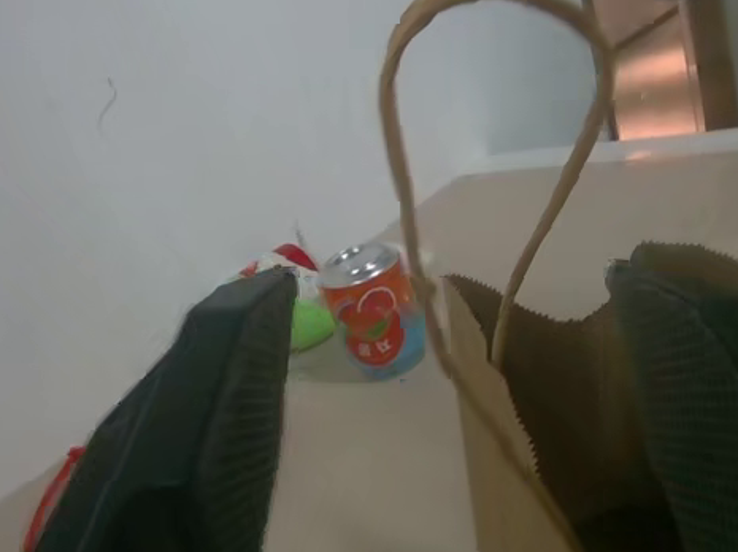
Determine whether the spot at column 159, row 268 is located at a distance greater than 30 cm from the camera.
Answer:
yes
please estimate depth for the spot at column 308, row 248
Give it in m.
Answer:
About 0.723 m.
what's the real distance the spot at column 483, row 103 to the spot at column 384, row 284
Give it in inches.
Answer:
It's about 22.5 in.
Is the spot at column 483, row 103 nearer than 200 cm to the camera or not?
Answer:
yes
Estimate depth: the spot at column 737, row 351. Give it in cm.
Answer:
The depth is 6.9 cm.
